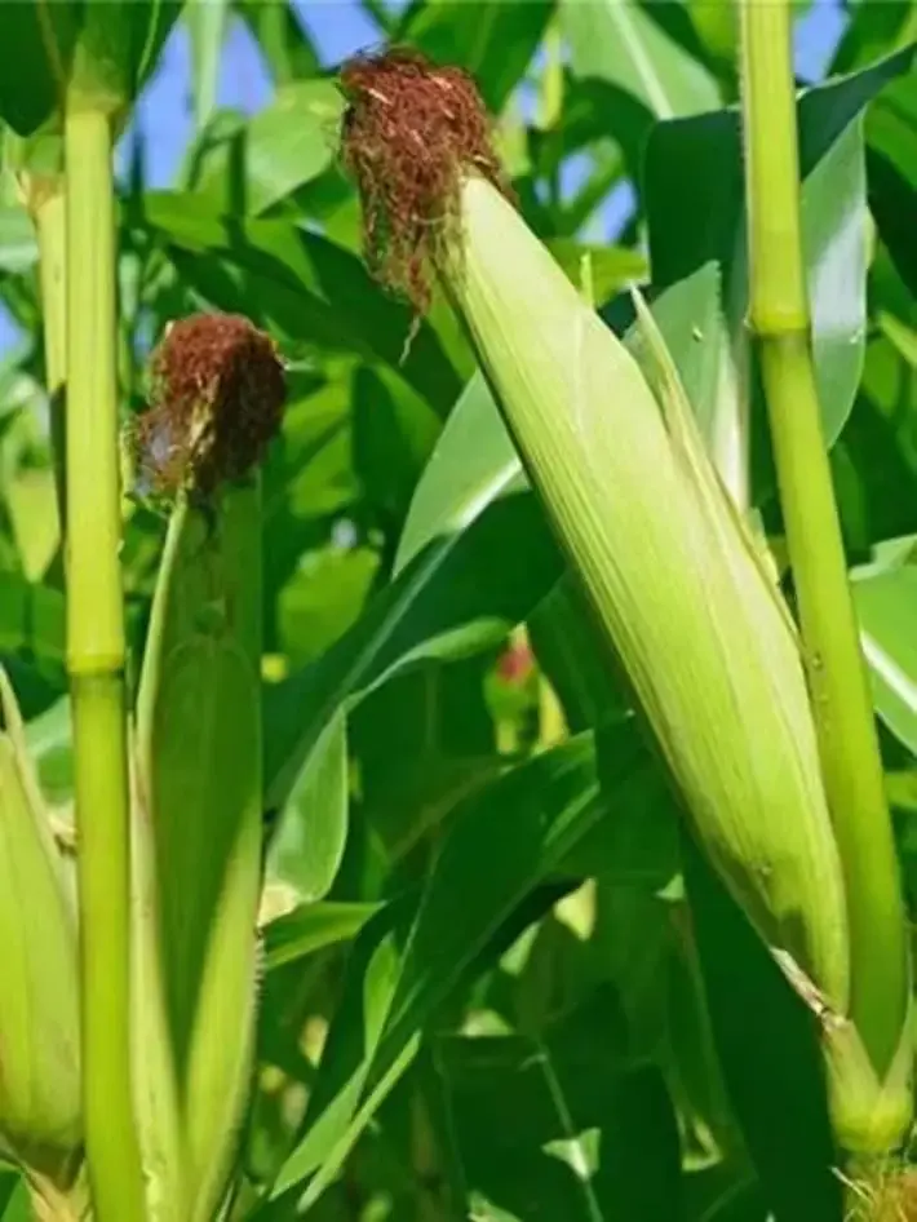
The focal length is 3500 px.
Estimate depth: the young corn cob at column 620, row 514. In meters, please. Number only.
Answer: 0.909
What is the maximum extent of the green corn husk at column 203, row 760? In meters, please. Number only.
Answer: 0.256
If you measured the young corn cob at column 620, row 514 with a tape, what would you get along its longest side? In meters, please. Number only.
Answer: 0.306
